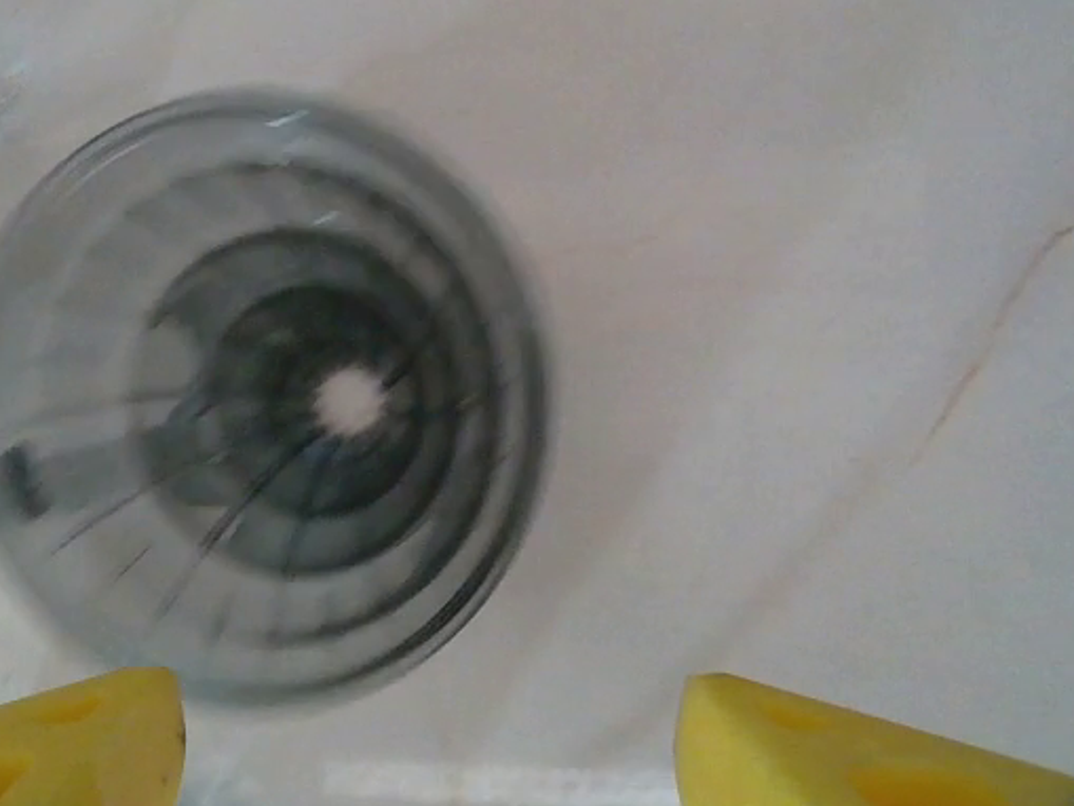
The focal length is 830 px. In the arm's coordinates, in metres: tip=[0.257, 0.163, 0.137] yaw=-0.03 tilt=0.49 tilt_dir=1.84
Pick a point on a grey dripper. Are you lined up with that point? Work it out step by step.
Grey dripper: at (264, 404)
Where the gripper would land: (470, 612)
Offset right in the image ≈ -0.058 m
Offset up in the image ≈ 0.035 m
Image right, in the arm's axes = (cos(yaw), sin(yaw)) = (cos(-0.03), sin(-0.03)) = (1.000, -0.030)
Image up, in the arm's axes = (-sin(yaw), cos(yaw)) = (0.030, 1.000)
Move = offset right × image right + offset up × image up = -0.058 × (1.000, -0.030) + 0.035 × (0.030, 1.000) = (-0.057, 0.037) m
Goal = tip + move = (0.257, 0.163) + (-0.057, 0.037) = (0.200, 0.200) m
Distance to move = √((-0.057)² + 0.037²) = 0.068 m
Lined up (within 0.02 m)? 0.068 ≥ 0.02, so no
